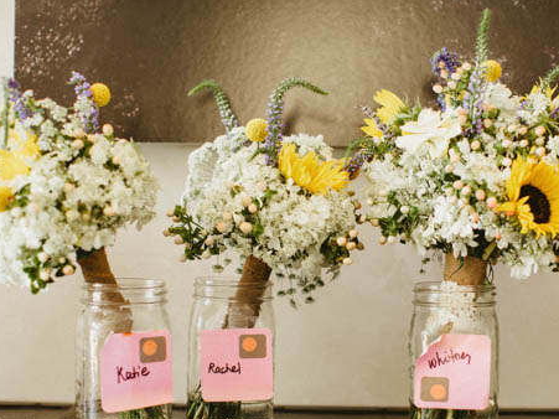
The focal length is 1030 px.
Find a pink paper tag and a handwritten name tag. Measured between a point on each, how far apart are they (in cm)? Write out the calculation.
Pink paper tag: at (136, 371), depth ≈ 97.4 cm
Handwritten name tag: at (454, 373), depth ≈ 99.4 cm
Difference across the image ≈ 30.3 cm
Depth difference = 99.4 − 97.4 = 2.0 cm
Total distance = √(difference across the image² + depth difference²) = √(30.3² + 2.0²) = 30.4 cm
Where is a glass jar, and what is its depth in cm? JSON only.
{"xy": [124, 368], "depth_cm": 96.9}
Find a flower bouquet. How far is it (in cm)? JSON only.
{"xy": [479, 185], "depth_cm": 94.1}
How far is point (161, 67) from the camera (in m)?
1.164
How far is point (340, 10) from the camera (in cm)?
116.8
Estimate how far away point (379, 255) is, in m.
1.215
